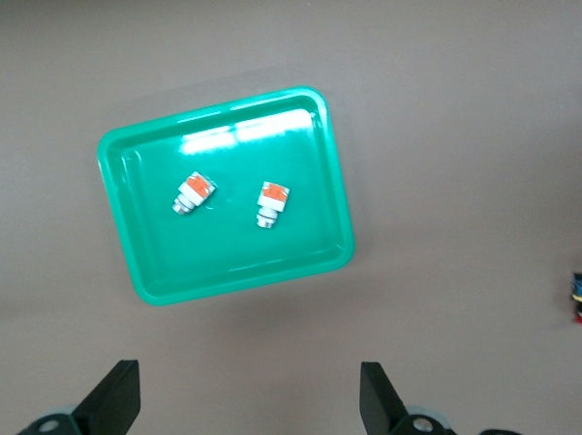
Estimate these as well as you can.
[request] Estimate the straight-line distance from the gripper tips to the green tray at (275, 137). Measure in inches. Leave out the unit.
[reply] 16.9
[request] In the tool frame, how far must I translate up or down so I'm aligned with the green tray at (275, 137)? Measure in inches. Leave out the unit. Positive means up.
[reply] 6.3
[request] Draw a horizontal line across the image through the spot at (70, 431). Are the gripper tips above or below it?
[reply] above
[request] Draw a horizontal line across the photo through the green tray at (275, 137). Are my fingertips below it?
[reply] yes
